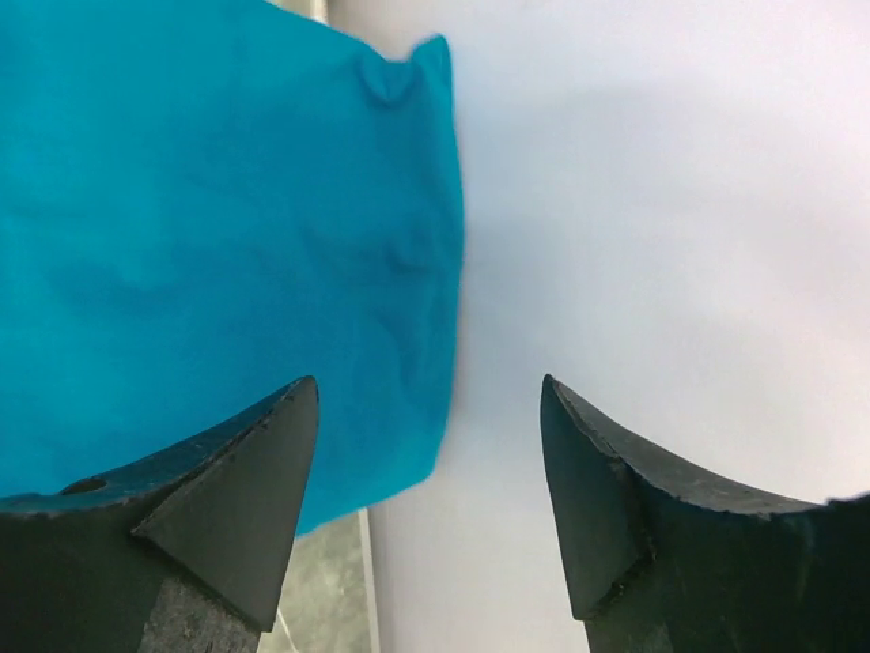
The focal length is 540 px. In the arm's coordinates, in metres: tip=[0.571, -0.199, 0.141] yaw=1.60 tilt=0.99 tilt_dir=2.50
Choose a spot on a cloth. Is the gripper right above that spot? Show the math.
Cloth: pixel (231, 191)
Spot straight below the gripper: (270, 340)
Error right in the picture ≈ -0.008 m
Error up in the picture ≈ 0.060 m
Picture right, in the arm's axes = (cos(yaw), sin(yaw)) = (cos(1.60), sin(1.60)) = (-0.029, 1.000)
Picture up, in the arm's axes = (-sin(yaw), cos(yaw)) = (-1.000, -0.029)
Move = error right · picture right + error up · picture up = -0.008 · (-0.029, 1.000) + 0.060 · (-1.000, -0.029) = (-0.060, -0.010) m
Target = tip + move = (0.571, -0.199) + (-0.060, -0.010) = (0.511, -0.209) m
Length of the move = √((-0.060)² + (-0.010)²) = 0.061 m
Lined up (within 0.02 m)? 0.061 ≥ 0.02, so no
